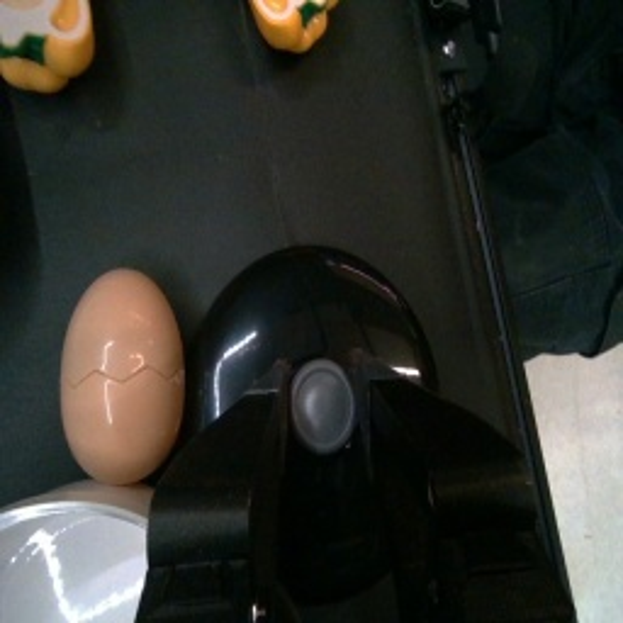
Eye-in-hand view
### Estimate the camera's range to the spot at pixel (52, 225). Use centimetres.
approx. 16.9 centimetres

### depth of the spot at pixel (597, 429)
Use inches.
approx. 37.3 inches

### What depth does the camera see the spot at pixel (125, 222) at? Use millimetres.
approx. 177 millimetres

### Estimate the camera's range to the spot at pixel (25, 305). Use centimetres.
approx. 16.3 centimetres

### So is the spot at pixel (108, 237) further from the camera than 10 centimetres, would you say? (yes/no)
yes

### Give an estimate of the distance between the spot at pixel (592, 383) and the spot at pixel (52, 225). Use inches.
approx. 45.3 inches

